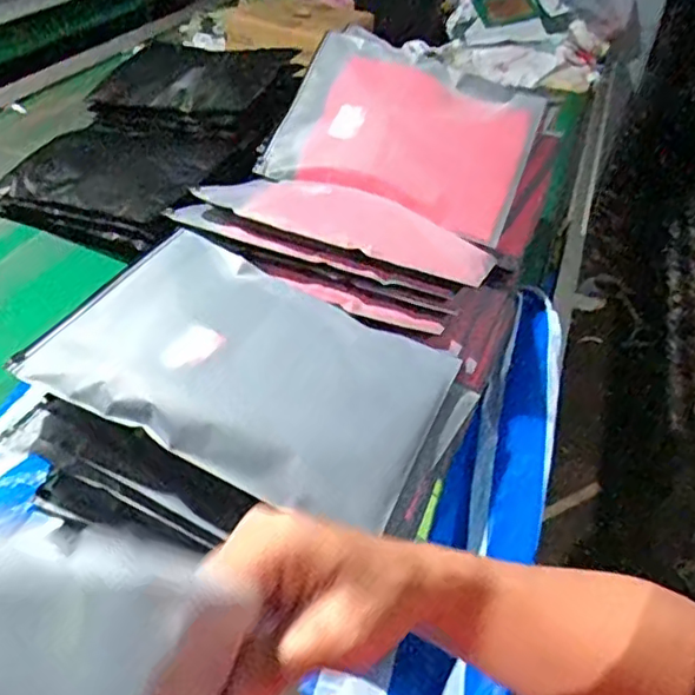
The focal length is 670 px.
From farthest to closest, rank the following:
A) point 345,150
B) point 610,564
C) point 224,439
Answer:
1. point 610,564
2. point 345,150
3. point 224,439

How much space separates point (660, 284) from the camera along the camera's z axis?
2338 mm

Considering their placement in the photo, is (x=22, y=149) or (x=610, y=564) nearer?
(x=22, y=149)

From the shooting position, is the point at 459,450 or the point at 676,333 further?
the point at 676,333

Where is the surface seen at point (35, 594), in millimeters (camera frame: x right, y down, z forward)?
(-75, 60, 162)

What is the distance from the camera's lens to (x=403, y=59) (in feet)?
3.111

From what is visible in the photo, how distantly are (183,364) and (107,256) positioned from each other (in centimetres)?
54.8

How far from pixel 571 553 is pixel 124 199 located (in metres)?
1.513

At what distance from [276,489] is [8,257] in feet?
2.441

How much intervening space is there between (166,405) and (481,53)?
1.590 meters

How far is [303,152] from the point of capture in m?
0.921

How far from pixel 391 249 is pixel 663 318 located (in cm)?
196.2

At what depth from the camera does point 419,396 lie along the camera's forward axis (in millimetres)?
657

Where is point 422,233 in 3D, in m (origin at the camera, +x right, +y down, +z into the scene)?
(0.085, -0.130, 0.764)

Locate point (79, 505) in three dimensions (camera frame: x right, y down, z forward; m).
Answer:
(-0.254, 0.150, 0.633)

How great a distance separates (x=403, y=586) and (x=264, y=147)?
766 mm

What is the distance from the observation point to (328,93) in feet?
3.049

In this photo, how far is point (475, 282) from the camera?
692 mm

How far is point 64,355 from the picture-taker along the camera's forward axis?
579mm

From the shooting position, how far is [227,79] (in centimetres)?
118.7

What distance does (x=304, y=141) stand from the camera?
924mm

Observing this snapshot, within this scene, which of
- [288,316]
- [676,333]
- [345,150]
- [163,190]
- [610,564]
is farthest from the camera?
[676,333]

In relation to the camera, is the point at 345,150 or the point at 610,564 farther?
the point at 610,564
